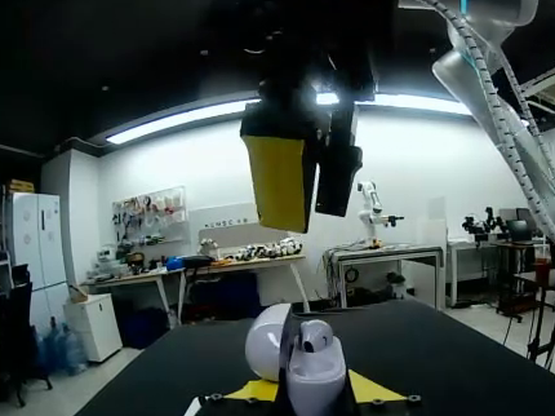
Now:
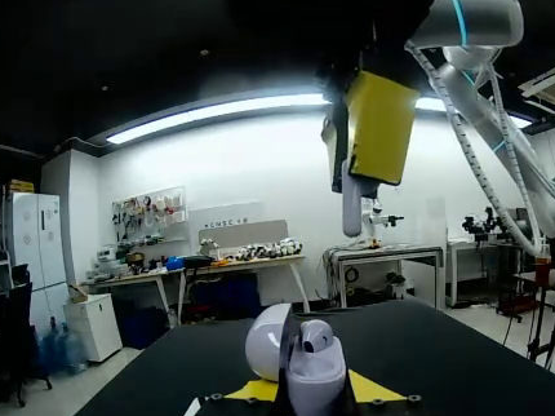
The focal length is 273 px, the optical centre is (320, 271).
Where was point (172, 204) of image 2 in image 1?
[172, 204]
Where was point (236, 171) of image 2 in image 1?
[236, 171]
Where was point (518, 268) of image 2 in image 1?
[518, 268]
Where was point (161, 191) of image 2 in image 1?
[162, 191]
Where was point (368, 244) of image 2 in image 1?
[368, 244]
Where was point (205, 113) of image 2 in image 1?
[205, 113]
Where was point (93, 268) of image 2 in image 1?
[93, 268]
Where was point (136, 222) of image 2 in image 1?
[136, 222]
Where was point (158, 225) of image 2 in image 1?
[158, 225]
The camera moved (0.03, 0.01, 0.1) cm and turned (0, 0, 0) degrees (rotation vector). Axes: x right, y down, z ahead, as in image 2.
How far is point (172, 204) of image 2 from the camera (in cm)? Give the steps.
In image 1: (172, 204)
Lens distortion: too large to triangulate
Depth by eye ≈ 289.5 cm
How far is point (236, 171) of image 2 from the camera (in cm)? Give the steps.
In image 1: (236, 171)
Lens distortion: too large to triangulate
Depth by eye ≈ 295.9 cm
